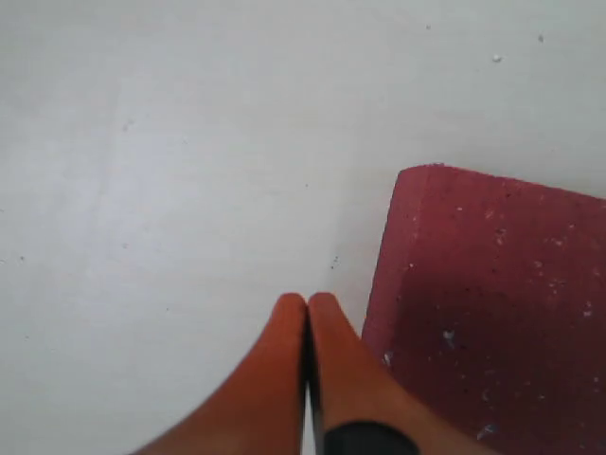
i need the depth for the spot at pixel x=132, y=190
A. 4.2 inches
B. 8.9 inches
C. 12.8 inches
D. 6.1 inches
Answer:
B
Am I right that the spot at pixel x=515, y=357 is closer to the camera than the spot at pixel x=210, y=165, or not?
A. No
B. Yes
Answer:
B
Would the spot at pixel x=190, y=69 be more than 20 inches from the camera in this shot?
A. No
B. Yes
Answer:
A
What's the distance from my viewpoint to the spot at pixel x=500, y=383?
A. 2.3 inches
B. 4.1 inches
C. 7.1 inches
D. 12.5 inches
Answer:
C
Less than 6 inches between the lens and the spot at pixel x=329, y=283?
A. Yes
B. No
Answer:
B
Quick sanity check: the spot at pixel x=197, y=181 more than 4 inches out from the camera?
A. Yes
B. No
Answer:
A
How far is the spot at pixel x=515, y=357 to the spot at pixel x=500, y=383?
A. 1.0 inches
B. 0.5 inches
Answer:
B
